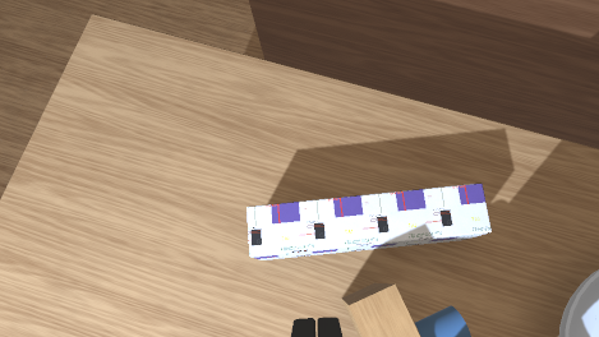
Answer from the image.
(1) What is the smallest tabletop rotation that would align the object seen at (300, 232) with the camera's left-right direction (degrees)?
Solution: 5
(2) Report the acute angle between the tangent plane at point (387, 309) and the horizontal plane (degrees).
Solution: 0
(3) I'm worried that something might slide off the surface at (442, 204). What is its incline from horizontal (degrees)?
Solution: 0
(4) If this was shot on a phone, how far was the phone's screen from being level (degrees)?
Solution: 17
